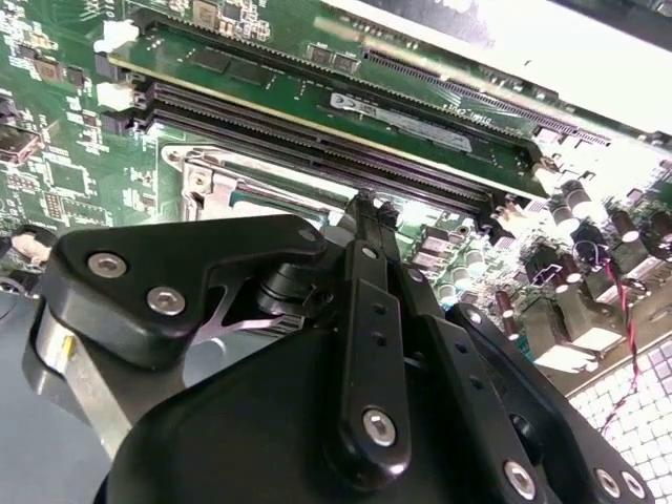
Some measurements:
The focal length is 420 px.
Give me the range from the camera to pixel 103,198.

Approximately 7.4 in.

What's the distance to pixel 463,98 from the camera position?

About 5.5 in.

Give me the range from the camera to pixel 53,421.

Around 7.8 in.

